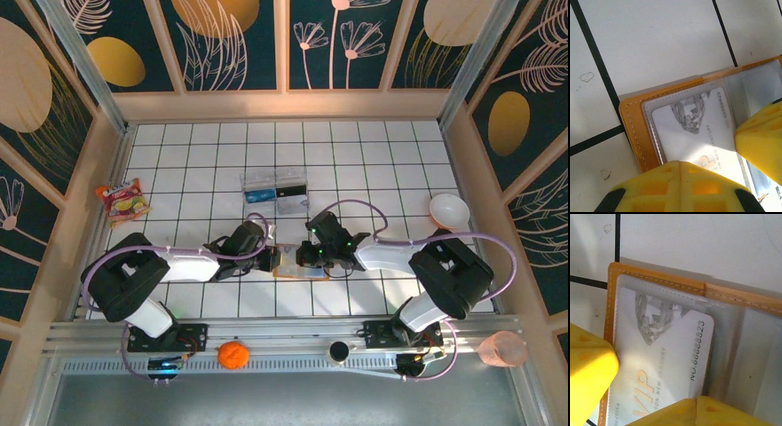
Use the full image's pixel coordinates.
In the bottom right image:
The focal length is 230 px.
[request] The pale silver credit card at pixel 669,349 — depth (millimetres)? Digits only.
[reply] 98
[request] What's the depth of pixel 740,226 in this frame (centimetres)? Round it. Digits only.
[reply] 8
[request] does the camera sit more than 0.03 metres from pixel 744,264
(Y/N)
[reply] Y
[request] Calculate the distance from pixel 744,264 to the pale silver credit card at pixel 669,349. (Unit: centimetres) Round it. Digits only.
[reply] 4
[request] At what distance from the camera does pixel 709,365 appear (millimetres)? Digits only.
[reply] 90
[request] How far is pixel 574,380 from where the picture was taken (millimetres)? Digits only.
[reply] 97
